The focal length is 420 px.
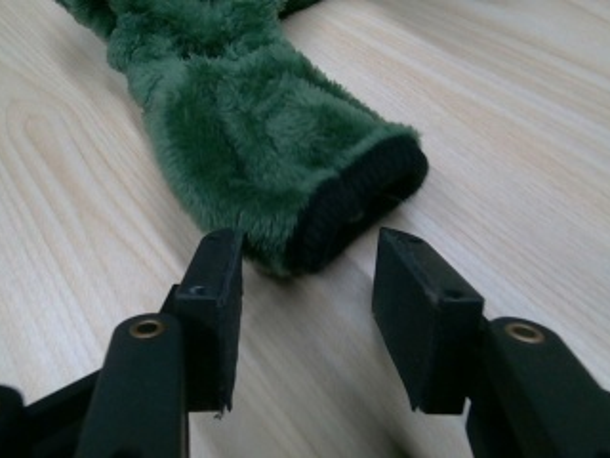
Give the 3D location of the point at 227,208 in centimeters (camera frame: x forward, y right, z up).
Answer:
(10.0, -1.9, 0.5)

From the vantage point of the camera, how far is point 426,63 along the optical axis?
153 mm

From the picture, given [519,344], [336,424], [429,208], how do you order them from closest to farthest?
[519,344]
[336,424]
[429,208]

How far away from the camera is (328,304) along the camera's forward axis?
11.4 cm

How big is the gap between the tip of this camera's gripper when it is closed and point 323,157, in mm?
27

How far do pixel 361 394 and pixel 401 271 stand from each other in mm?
39

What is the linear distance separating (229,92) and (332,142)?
0.035m

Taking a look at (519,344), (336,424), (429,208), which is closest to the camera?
(519,344)

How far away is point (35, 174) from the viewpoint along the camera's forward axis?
0.461 ft

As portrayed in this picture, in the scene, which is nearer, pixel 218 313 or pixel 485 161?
pixel 218 313

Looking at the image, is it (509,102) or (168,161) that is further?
(509,102)

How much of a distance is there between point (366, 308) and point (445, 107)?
0.246 feet

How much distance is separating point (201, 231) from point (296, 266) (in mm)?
33

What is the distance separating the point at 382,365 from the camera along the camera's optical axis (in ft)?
0.349

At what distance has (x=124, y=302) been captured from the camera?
11.7 cm

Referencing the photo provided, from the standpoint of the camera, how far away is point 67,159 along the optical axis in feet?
0.467

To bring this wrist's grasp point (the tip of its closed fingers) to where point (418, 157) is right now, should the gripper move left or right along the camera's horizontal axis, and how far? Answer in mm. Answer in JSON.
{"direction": "right", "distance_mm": 28}

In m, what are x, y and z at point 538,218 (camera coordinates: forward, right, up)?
(0.124, 0.066, 0.003)

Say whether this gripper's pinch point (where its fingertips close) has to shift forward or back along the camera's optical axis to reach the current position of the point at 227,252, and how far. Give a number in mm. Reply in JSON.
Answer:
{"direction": "back", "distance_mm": 31}

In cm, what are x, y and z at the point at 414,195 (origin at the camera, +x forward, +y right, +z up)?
(12.8, 3.2, 1.0)

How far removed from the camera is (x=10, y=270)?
124 mm

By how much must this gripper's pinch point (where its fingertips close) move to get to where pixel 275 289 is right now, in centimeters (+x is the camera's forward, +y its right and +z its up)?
(0.4, -0.7, -1.0)

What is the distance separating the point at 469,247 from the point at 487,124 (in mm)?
45

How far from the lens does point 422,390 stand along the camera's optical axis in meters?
0.073

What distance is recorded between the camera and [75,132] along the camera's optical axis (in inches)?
5.83

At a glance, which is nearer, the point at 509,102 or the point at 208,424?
the point at 208,424

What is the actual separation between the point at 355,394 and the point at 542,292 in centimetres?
5.6
